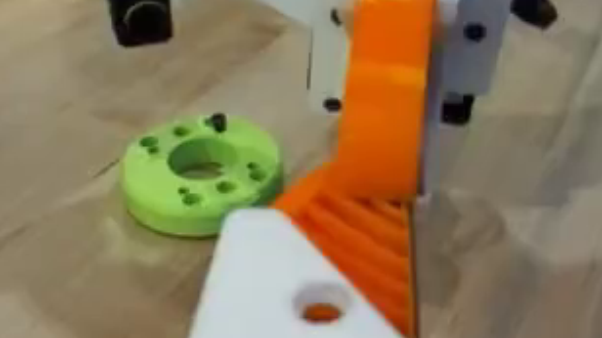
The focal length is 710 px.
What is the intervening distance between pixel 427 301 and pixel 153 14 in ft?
0.622

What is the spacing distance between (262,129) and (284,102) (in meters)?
0.033

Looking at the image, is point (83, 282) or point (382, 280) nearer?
point (382, 280)

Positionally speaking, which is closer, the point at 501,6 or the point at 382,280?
the point at 382,280

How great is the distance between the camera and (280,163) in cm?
41.4

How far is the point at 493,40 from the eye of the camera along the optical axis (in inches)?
9.11

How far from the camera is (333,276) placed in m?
0.164

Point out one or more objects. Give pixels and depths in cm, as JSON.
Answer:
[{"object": "holder", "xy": [198, 170], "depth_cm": 43.3}]

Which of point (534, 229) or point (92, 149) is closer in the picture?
point (534, 229)

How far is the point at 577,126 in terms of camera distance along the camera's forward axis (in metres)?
0.473

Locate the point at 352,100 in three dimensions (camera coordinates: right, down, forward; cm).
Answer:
(1.2, -1.5, 16.1)

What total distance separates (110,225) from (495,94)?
27.4 cm

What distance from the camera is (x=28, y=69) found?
1.709ft

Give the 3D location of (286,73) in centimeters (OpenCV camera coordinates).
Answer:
(-1.0, -7.0, 52.1)

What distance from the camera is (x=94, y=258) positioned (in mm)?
383

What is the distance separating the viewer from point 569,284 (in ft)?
1.198

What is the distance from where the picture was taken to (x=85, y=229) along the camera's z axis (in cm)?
39.9

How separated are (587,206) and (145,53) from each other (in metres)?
0.329
